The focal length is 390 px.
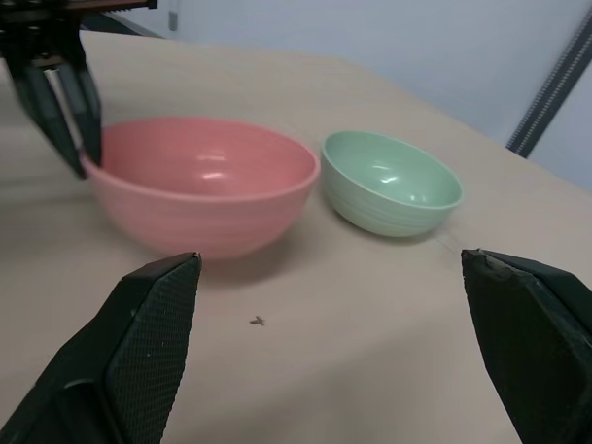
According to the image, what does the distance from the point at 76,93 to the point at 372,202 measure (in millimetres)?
206

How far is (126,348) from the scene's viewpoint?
0.199 ft

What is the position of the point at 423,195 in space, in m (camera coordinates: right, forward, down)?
(0.125, 0.377, -0.026)

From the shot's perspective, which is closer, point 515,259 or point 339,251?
point 515,259

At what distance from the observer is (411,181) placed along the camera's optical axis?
0.388 metres

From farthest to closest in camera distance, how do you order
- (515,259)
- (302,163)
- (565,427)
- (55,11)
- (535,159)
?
(535,159) > (302,163) > (55,11) > (515,259) > (565,427)

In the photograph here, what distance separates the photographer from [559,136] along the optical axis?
2.533ft

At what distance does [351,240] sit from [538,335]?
0.841 feet

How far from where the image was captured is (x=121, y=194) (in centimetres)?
19.2

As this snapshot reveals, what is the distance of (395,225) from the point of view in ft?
1.023

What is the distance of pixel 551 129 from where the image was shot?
774mm

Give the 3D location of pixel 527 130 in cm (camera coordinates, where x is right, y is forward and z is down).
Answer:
(48.2, 79.1, -19.0)

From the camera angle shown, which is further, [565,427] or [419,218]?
[419,218]

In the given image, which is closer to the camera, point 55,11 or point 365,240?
point 55,11

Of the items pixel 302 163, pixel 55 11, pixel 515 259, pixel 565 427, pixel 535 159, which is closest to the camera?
pixel 565 427

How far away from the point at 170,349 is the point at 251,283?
0.587ft

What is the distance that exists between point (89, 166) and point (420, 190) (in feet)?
0.965

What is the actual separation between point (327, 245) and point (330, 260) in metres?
0.017

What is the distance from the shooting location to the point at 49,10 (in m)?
0.195

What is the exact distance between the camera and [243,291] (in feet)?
0.818

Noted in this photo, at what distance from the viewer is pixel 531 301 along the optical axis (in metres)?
0.069

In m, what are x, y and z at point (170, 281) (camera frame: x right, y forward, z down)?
(-0.026, 0.081, 0.012)

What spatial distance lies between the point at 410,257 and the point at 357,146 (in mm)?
121
